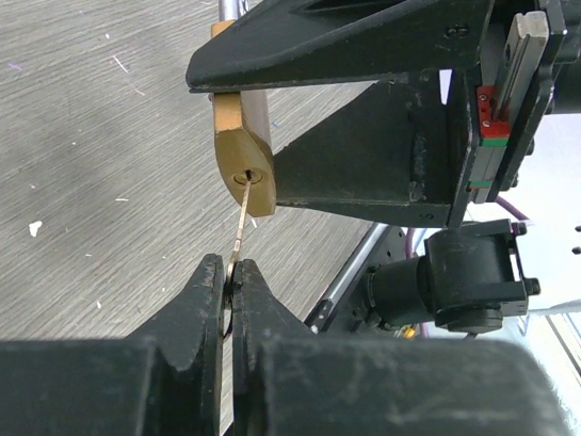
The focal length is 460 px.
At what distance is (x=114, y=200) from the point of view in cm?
31.3

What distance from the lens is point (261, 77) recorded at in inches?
5.03

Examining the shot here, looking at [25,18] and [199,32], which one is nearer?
[25,18]

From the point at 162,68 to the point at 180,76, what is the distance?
0.018 meters

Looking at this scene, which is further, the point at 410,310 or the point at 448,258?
the point at 410,310

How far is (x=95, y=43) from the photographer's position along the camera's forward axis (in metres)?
0.338

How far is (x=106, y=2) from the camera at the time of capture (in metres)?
0.356

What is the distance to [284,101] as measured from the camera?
487mm

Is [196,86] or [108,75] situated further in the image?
[108,75]

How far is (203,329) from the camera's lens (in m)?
0.085

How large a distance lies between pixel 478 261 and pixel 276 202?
0.841ft

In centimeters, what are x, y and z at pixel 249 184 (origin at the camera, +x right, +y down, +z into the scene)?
(-1.4, -1.2, 16.0)

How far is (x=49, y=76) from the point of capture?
0.302 meters

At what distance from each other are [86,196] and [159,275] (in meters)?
0.075

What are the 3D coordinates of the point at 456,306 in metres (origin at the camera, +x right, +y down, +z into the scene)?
(0.131, 0.071, 0.386)

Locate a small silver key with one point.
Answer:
(240, 232)

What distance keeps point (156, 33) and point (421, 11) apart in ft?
1.097

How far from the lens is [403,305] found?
1.471ft
